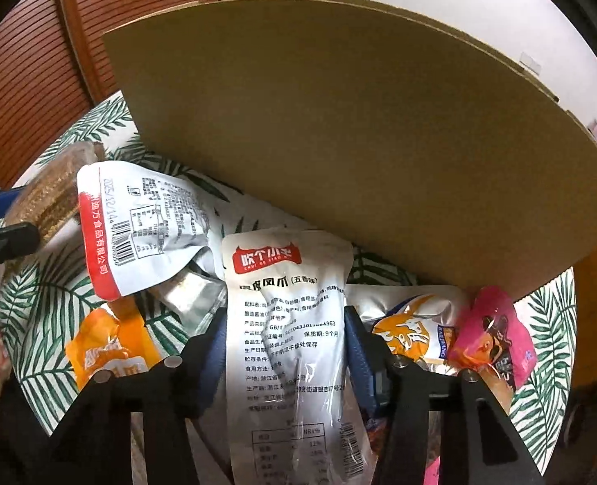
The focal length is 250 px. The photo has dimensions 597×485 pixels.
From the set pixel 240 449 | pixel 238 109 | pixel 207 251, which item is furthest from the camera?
pixel 207 251

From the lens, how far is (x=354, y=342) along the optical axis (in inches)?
3.68

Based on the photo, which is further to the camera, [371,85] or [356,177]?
[356,177]

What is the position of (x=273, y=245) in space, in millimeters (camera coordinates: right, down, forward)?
(-13, 2, 131)

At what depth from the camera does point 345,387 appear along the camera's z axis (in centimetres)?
9.3

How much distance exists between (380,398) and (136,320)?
4.61 inches

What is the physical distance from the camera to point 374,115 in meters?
0.075

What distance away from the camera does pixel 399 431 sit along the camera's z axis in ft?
0.155

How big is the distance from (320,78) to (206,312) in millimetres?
109

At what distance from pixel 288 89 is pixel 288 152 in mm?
34

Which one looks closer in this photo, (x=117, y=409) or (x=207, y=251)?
(x=117, y=409)

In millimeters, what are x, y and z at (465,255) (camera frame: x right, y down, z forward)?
(79, 6, 100)

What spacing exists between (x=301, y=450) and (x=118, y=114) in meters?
0.379

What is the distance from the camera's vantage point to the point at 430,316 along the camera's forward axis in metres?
0.110

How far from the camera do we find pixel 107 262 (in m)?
0.104

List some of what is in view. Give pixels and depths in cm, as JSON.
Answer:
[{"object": "orange pack", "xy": [111, 346], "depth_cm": 9.3}, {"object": "pink pack", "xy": [492, 337], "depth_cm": 9.5}]

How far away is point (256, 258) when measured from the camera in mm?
126

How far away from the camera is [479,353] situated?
0.092 metres
